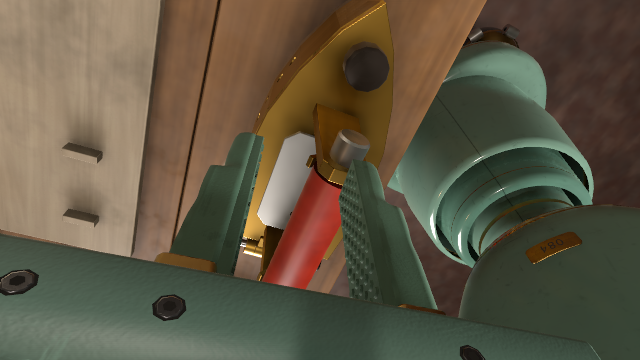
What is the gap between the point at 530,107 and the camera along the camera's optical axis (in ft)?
2.408

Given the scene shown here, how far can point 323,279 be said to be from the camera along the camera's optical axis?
465 mm

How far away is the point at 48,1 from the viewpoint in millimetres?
282

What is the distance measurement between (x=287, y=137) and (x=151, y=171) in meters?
0.193

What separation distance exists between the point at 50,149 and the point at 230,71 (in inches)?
7.32

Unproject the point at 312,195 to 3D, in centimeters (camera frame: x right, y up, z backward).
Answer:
(-0.4, -0.8, -20.2)

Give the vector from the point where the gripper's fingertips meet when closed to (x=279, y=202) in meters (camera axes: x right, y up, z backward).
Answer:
(-0.024, -0.022, -0.130)

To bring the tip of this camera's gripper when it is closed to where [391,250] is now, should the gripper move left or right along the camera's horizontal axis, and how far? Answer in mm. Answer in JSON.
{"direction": "right", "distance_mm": 27}

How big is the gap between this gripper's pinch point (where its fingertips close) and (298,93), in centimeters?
11.3

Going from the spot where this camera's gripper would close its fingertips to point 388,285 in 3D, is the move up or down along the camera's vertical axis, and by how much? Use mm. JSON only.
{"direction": "down", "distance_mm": 31}

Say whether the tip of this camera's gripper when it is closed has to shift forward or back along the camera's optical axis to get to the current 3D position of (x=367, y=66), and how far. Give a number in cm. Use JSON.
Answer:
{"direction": "forward", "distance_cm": 5.6}

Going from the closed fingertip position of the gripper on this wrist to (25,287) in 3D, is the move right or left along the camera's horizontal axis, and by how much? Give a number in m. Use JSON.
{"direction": "left", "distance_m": 0.034}

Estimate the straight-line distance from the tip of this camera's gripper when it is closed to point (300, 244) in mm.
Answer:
76

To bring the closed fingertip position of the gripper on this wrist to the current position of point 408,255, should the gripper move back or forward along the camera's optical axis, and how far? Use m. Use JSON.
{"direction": "back", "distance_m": 0.048}

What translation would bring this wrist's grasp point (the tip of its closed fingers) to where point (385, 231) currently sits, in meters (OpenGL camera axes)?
(0.026, -0.020, 0.041)

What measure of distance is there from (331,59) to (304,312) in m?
0.204

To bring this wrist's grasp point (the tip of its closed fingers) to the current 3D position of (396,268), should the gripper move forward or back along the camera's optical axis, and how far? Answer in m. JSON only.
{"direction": "back", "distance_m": 0.055}

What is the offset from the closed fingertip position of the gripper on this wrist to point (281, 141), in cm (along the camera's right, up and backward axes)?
(-2.1, 2.3, -11.9)

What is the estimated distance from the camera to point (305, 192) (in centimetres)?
20.7

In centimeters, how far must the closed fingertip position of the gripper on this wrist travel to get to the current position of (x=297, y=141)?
10.5
